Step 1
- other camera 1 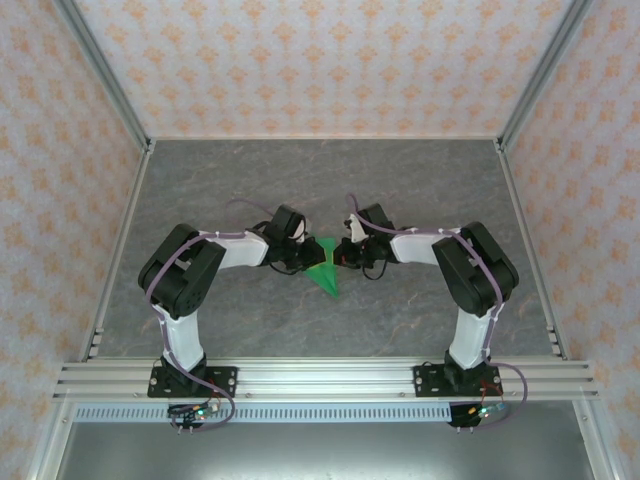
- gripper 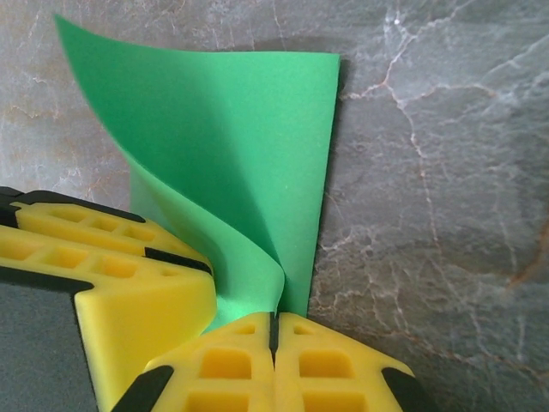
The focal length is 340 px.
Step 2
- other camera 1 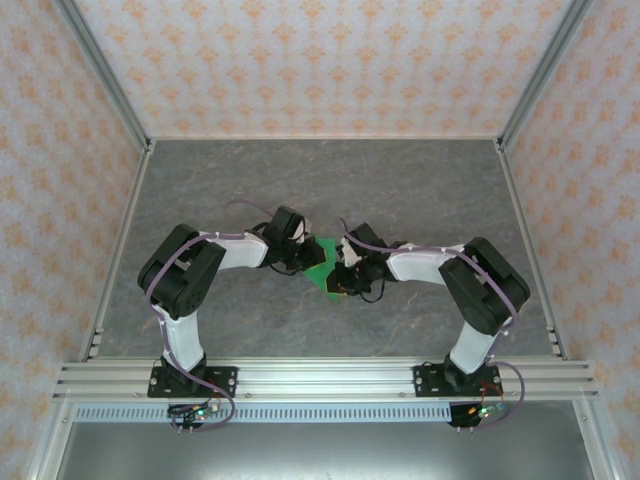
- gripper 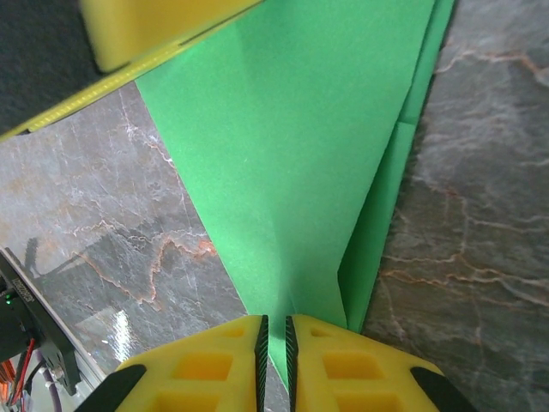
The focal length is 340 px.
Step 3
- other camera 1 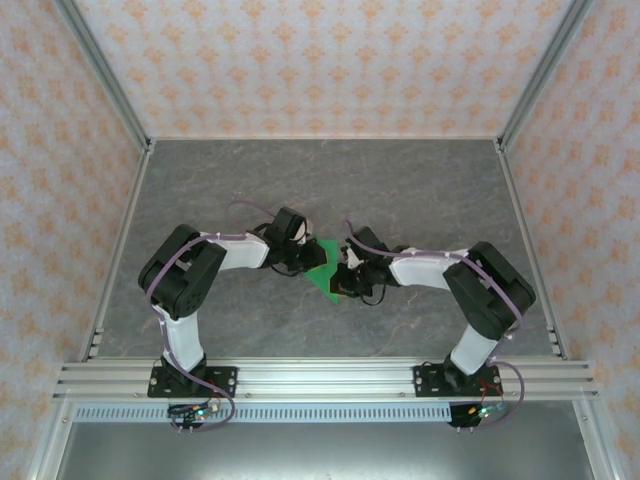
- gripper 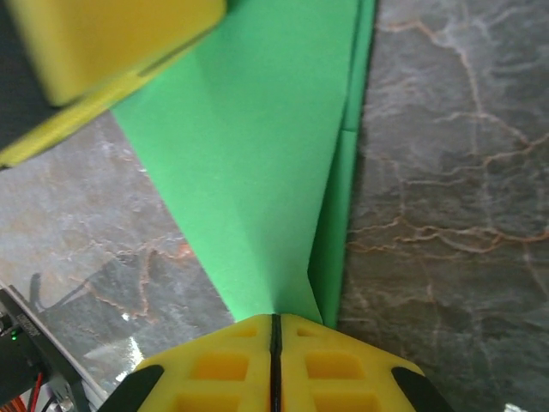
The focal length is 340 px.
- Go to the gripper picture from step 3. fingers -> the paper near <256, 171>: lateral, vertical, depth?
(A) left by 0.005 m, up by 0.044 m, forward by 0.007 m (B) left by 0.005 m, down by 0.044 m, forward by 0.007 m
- A
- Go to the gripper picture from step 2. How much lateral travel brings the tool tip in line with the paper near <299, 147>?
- Right by 0.004 m
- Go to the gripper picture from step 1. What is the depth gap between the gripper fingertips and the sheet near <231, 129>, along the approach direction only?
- 0.022 m
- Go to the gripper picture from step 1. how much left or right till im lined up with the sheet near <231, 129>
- Left by 0.013 m
